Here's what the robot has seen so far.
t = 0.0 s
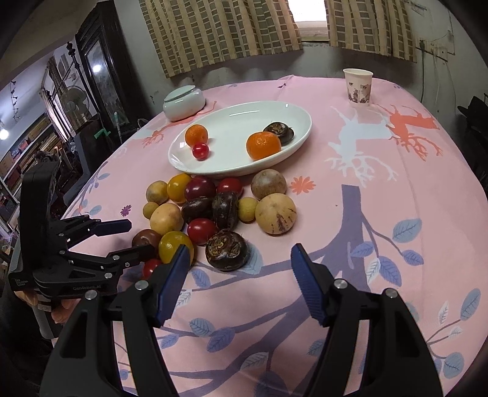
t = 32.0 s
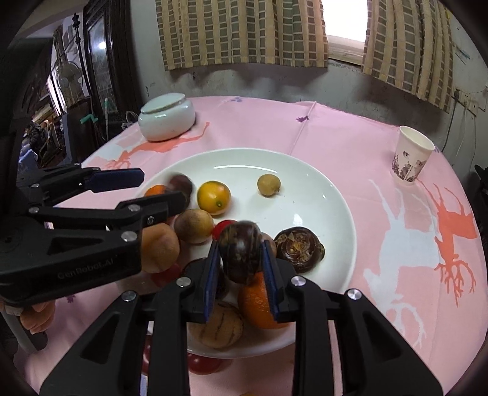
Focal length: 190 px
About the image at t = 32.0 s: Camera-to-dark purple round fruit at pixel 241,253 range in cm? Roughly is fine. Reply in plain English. Close to 10 centimeters.
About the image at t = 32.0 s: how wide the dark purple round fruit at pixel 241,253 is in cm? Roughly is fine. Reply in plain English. 2 centimeters
